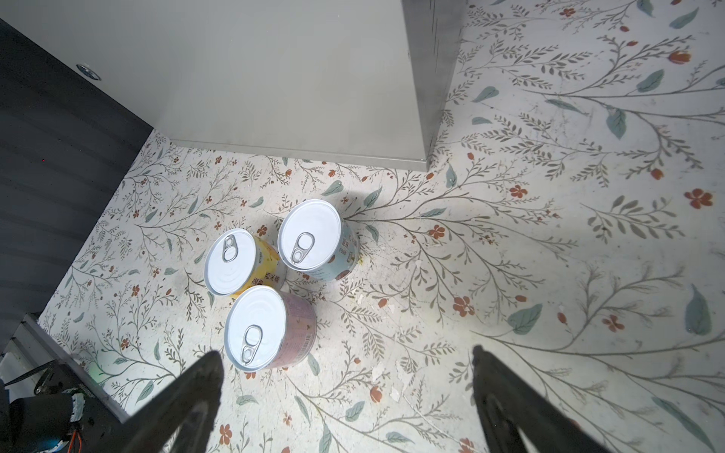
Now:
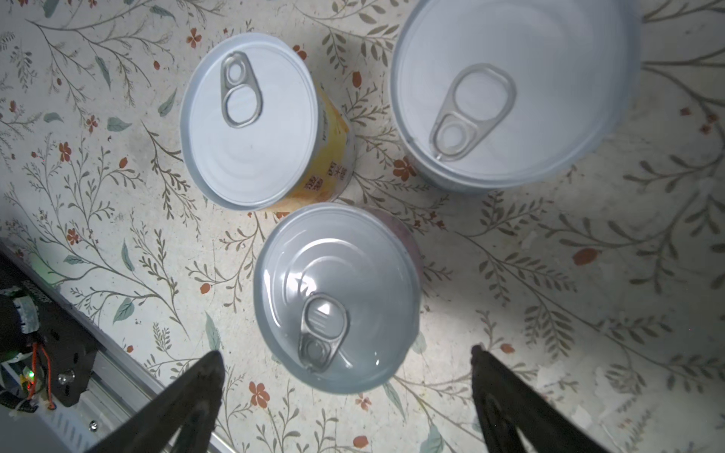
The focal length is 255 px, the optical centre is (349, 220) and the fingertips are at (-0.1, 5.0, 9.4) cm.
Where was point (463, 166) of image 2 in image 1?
[300, 265]
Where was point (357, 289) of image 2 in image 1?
[265, 320]
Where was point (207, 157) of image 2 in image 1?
[213, 276]
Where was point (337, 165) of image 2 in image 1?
[271, 274]
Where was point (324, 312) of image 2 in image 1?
[253, 333]
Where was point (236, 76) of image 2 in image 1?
[229, 243]
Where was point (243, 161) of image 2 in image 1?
[228, 275]
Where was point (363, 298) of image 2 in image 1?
[267, 323]
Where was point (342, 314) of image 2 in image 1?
[259, 331]
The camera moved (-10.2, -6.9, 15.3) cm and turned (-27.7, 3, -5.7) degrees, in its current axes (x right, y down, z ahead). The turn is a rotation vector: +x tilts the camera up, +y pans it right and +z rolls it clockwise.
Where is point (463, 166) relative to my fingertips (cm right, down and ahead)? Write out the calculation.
Same point in image 1: (300, 265)
Lens distortion: small
Without the rotation = (300, 265) rotated by (27.7, -3, 5.7) degrees = (286, 132)
Disparity in x = 286 - 463 = -177 px
Pixels from centre = 286 - 349 = -63 px
Depth = (focal length × move right - pixels from centre × move ahead) / disparity = (255 × (-10.2) - (-63) × 15.3) / (-177) = (-2601 - (-963.9)) / (-177) = -1637.1 / (-177) = 9.2 cm
Right of the camera = (x - centre x) × depth / focal length = (463 - 349) × 9.2 / 255 = 4.1 cm
Down from the camera = (y - centre y) × depth / focal length = (166 - 220) × 9.2 / 255 = -1.9 cm
Offset = (right, down, depth) - fingertips = (4.1, -1.9, 9.2) - (-0.1, 5.0, 9.4) = (4.2, -6.9, -0.2) cm
Would the fingertips close on that exact spot? no
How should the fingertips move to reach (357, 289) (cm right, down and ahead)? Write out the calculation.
Same point in image 1: (265, 320)
Lens distortion: small
Without the rotation = (265, 320) rotated by (27.7, -3, 5.7) degrees = (252, 184)
Disparity in x = 252 - 357 = -105 px
Pixels from centre = 252 - 349 = -97 px
Depth = (focal length × move right - pixels from centre × move ahead) / disparity = (255 × (-10.2) - (-97) × 15.3) / (-105) = (-2601 - (-1484.1)) / (-105) = -1116.9 / (-105) = 10.6 cm
Right of the camera ≈ 0.3 cm
Down from the camera ≈ 2.7 cm
Offset = (right, down, depth) - fingertips = (0.3, 2.7, 10.6) - (-0.1, 5.0, 9.4) = (0.4, -2.3, 1.2) cm
Would the fingertips close on that exact spot? no
